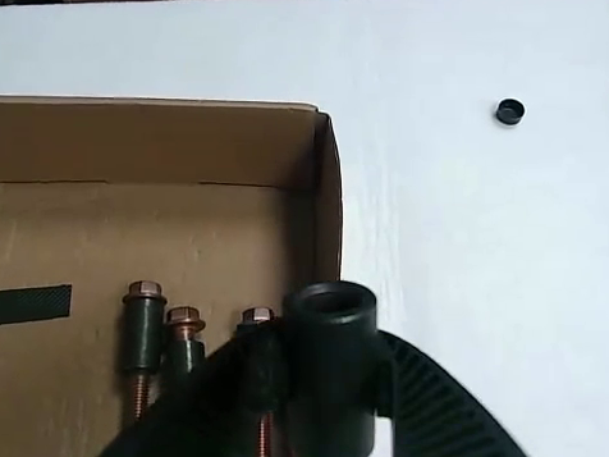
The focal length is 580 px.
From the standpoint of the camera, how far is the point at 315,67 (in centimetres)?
36.2

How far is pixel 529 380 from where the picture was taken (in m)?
0.266

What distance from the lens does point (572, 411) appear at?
10.19 inches

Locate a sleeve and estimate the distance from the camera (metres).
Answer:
[333, 394], 0.124 metres

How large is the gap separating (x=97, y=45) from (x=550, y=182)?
28.5 centimetres

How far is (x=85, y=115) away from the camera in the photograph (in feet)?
0.897

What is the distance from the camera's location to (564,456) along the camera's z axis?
25.0 cm

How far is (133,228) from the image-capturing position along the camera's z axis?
1.013 ft

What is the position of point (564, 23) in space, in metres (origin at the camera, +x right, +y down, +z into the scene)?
(0.170, -0.133, 0.373)

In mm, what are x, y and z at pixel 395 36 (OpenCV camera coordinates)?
(59, -122, 372)

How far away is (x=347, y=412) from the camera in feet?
0.416

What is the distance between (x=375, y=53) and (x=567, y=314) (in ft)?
0.642

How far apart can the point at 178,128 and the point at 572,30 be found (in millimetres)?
263

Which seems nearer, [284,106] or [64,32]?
[284,106]

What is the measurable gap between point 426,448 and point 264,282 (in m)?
0.205

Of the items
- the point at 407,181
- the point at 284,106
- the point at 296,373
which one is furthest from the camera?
the point at 407,181

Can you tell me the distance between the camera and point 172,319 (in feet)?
0.883

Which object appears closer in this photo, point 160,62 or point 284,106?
point 284,106
